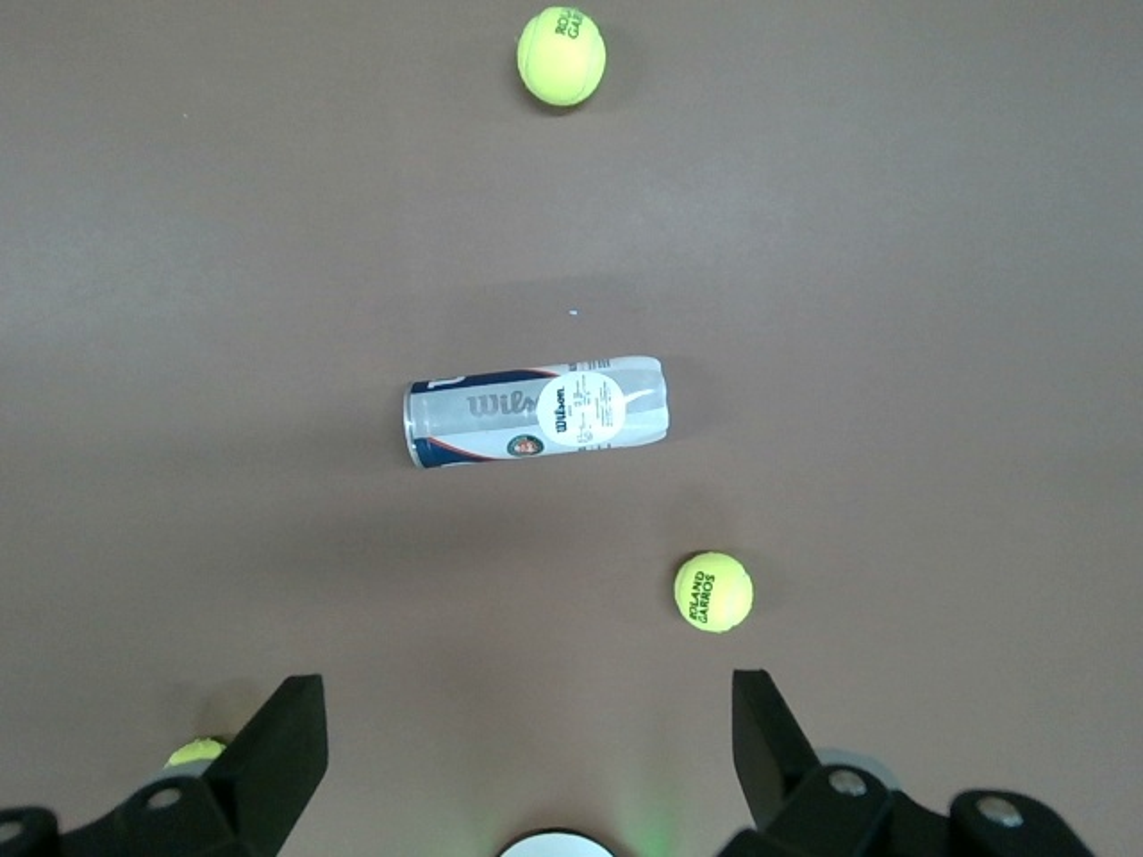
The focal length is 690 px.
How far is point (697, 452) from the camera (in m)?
0.63
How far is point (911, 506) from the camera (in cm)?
63.3
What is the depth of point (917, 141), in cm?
57.5
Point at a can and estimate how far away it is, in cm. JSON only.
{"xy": [590, 406], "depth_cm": 54.9}
